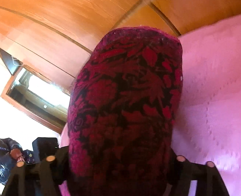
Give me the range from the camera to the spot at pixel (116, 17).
About 32.6 centimetres from the camera.
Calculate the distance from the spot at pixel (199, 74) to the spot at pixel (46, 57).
~93.6 centimetres
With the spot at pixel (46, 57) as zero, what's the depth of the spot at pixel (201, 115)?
-58.5 centimetres.
